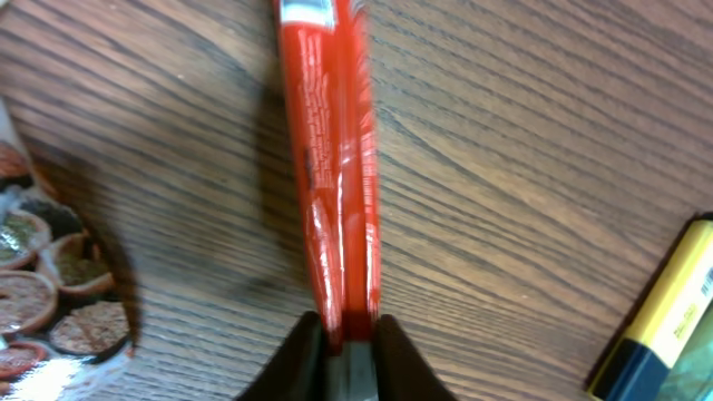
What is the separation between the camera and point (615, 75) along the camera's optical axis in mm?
168

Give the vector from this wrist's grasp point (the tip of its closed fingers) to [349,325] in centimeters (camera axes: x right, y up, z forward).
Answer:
(-0.1, 0.5, -1.0)

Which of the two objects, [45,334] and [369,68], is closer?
[45,334]

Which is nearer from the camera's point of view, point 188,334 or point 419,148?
point 188,334

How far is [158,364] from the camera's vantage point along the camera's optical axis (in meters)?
0.117

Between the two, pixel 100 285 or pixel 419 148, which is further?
pixel 419 148

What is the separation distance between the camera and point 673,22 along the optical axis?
176 millimetres

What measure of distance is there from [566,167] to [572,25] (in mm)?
63

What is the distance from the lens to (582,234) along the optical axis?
0.169 m

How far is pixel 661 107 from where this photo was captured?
0.584 ft

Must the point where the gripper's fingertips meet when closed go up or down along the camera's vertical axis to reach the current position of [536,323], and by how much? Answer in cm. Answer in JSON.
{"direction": "down", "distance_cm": 2.2}

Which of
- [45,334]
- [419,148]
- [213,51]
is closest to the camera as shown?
[45,334]

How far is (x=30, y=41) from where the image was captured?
0.100m

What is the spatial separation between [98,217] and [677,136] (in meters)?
0.258

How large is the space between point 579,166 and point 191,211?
0.542 feet

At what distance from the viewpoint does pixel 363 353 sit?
85 millimetres

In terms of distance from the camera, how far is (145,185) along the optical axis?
11.2 centimetres

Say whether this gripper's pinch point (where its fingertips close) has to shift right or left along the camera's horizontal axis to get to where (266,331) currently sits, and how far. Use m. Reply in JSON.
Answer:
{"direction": "left", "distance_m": 0.030}

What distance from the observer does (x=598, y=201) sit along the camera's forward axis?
170 millimetres

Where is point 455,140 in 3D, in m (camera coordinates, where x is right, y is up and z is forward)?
(0.041, 0.023, 0.144)

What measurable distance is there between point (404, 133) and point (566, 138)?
0.080 metres

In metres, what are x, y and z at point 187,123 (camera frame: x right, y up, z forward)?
(-0.053, 0.024, 0.114)

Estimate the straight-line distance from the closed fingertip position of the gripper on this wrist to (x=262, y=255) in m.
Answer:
0.046

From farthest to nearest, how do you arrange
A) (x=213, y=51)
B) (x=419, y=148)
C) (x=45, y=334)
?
(x=419, y=148) → (x=213, y=51) → (x=45, y=334)

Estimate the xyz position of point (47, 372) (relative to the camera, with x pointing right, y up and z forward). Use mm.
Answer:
(-79, -45, 92)

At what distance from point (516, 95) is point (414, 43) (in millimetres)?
50
